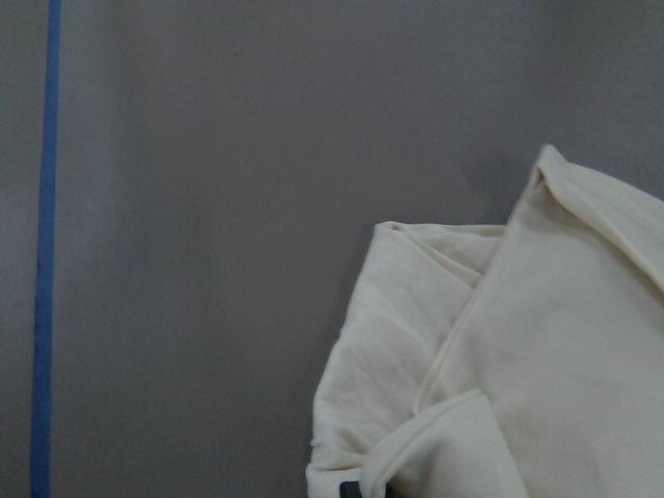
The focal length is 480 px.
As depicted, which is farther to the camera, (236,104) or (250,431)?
(236,104)

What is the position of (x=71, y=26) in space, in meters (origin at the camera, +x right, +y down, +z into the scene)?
(-0.169, -0.146, 0.311)

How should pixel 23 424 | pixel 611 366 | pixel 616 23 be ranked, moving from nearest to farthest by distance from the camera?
pixel 611 366 → pixel 23 424 → pixel 616 23

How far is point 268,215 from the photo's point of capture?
0.243 meters

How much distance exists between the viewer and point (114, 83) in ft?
0.947

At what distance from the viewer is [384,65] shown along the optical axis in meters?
0.263

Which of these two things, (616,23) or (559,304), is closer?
(559,304)

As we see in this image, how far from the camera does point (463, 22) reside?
0.867 feet

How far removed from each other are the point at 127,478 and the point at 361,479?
114 mm

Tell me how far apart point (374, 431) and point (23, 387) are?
0.561 feet

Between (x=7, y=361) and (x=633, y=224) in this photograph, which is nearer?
(x=633, y=224)

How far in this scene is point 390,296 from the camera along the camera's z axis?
214mm

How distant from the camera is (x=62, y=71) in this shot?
29.9 cm

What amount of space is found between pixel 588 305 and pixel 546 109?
10.0 centimetres

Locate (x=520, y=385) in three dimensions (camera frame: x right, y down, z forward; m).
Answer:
(0.076, 0.054, 0.195)

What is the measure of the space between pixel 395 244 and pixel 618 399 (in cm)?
10.9

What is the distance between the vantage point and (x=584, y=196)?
212 mm

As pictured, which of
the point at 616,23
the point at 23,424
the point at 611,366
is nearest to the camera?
the point at 611,366

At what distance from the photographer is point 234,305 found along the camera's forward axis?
23.0 centimetres

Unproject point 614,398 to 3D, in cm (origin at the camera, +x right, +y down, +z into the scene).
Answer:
(11.1, 5.8, 18.9)

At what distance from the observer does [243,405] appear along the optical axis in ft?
0.700

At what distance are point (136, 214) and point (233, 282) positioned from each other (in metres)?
0.070

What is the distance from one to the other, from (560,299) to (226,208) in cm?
16.3
